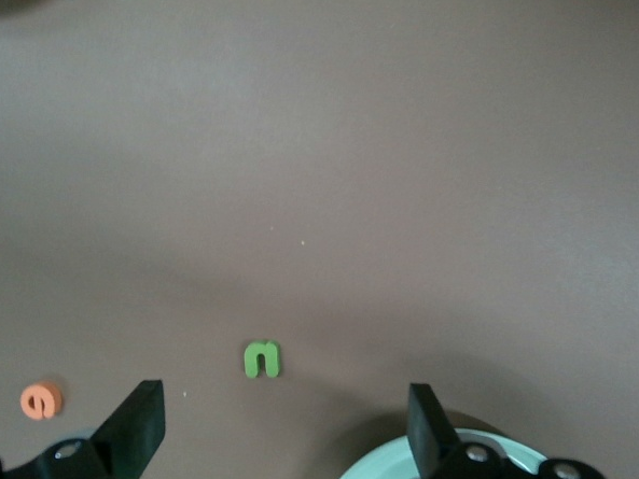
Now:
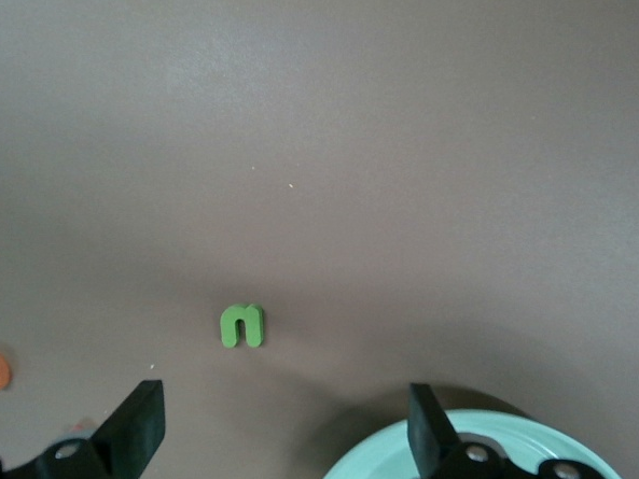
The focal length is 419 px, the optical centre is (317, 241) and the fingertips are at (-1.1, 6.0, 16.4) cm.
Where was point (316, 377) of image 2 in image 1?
[325, 401]
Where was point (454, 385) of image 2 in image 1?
[449, 408]
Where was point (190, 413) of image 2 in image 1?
[217, 435]
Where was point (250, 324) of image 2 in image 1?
[269, 358]
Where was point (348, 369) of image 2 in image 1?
[354, 393]
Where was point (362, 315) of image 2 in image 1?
[365, 347]
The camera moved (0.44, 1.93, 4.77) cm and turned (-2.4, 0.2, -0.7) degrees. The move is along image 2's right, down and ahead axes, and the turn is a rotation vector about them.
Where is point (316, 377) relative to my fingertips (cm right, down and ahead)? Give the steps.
Same point in image 1: (325, 401)
Lens distortion: small
Without the rotation = (325, 401) rotated by (2.4, -0.2, 0.7) degrees = (322, 381)
Disparity in x = 322 − 316 = 6 px, too small to triangulate
Depth ≈ 25.0 cm
Right of the camera = (x − centre x) × depth ÷ focal length = (316 − 317) × 25.0 ÷ 419 = -0.1 cm
Down from the camera = (y − centre y) × depth ÷ focal length = (377 − 241) × 25.0 ÷ 419 = 8.1 cm
Offset = (right, down, depth) − fingertips = (-0.1, 8.1, 25.0) − (-1.1, 6.0, 16.4) = (1.0, 2.1, 8.6) cm
Would closing now pinch that exact spot? no
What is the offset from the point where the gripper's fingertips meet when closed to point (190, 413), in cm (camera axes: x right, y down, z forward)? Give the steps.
Same point in image 1: (217, 435)
Lens distortion: small
Without the rotation = (217, 435) rotated by (2.4, -0.2, 0.7) degrees = (215, 413)
Disparity in x = 215 − 190 = 25 px
Pixels from centre = 215 − 317 = -102 px
Depth = (focal length × move right − pixels from centre × move ahead) ÷ disparity = (419 × 0.44 − (-102) × 4.77) ÷ 25 = (184.36 − (-486.54)) ÷ 25 = 670.9 ÷ 25 = 26.8 cm
Right of the camera = (x − centre x) × depth ÷ focal length = (190 − 317) × 26.8 ÷ 419 = -8.1 cm
Down from the camera = (y − centre y) × depth ÷ focal length = (413 − 241) × 26.8 ÷ 419 = 11.0 cm
Offset = (right, down, depth) − fingertips = (-8.1, 11.0, 26.8) − (-1.1, 6.0, 16.4) = (-7.0, 5.0, 10.4) cm
Would closing now pinch that exact spot? no
